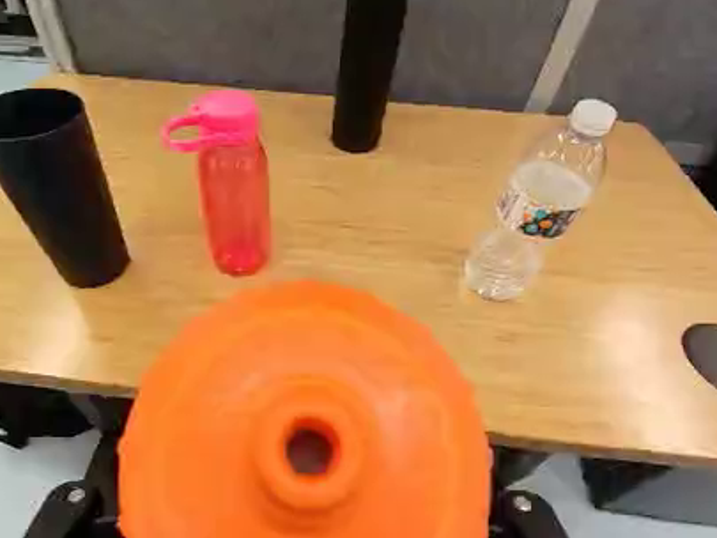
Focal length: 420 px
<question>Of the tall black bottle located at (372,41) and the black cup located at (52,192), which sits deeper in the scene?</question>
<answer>The tall black bottle is farther.</answer>
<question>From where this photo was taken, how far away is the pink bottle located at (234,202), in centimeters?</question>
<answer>I'd estimate 37.7 centimeters.</answer>
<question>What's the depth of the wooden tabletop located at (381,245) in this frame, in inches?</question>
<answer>Close to 19.8 inches.</answer>
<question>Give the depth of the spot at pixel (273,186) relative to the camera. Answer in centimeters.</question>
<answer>Roughly 56.1 centimeters.</answer>
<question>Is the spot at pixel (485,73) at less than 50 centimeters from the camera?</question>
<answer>No.</answer>
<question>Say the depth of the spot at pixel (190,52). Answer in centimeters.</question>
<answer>That's 74.2 centimeters.</answer>
